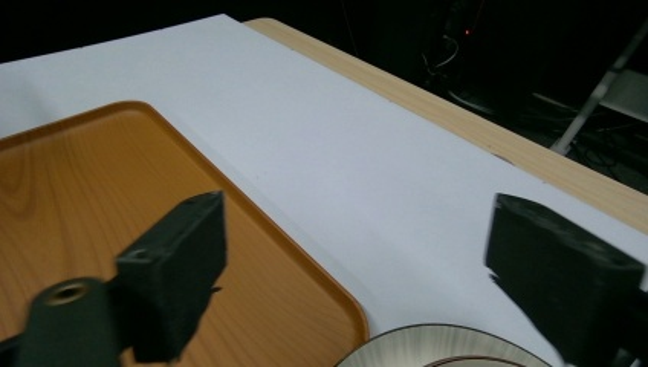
Q: If I'm looking through this camera, how far away is the surface at (451, 74)? Answer in a sentence.
A: The scene depth at the surface at (451, 74) is 1.612 m.
Q: Along the viewing direction, how far away is the surface at (112, 233)? Answer in a sentence.
A: The distance between the camera and the surface at (112, 233) comes out to 0.266 m.
Q: depth of the surface at (622, 97)
Answer in a sentence.
A: Looking through the camera, the surface at (622, 97) is about 1.254 m away.
Q: Length of the straight line joining the surface at (362, 274) and the surface at (20, 295)? Answer in a sentence.
A: As the crow flies, the surface at (362, 274) to the surface at (20, 295) is 0.240 m.
Q: How far away does the surface at (121, 45) sit from the point where this was shot? Answer in a sentence.
A: In camera coordinates, the surface at (121, 45) has a depth of 0.522 m.
Q: In the actual world, the surface at (112, 233) is how far from the surface at (239, 152)? Answer in a sentence.
A: As the crow flies, the surface at (112, 233) to the surface at (239, 152) is 0.137 m.
